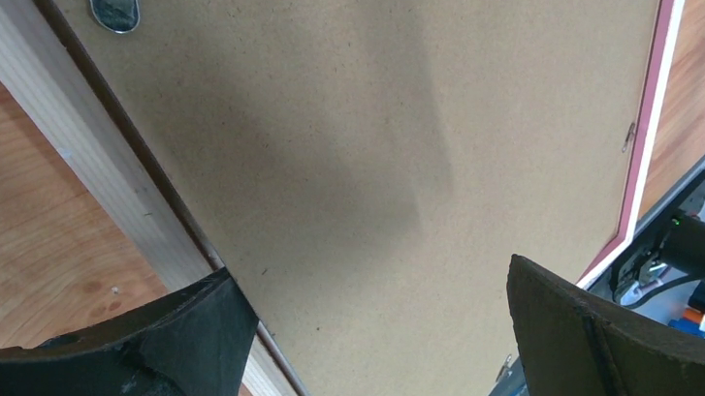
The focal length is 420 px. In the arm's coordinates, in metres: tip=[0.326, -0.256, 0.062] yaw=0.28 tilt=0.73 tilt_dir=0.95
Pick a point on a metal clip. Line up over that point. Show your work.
Metal clip: at (112, 4)
Spot straight below the gripper: (347, 232)
Offset right in the image ≈ -0.064 m
Offset up in the image ≈ 0.082 m
Image right, in the arm's axes = (cos(yaw), sin(yaw)) = (cos(0.28), sin(0.28)) = (0.961, 0.276)
Image up, in the arm's axes = (-sin(yaw), cos(yaw)) = (-0.276, 0.961)
Move = offset right × image right + offset up × image up = -0.064 × (0.961, 0.276) + 0.082 × (-0.276, 0.961) = (-0.084, 0.061) m
Target = tip + move = (0.326, -0.256) + (-0.084, 0.061) = (0.242, -0.195) m
Distance to move = √((-0.084)² + 0.061²) = 0.104 m
Lined up before moving (within 0.02 m)? 0.104 ≥ 0.02, so no
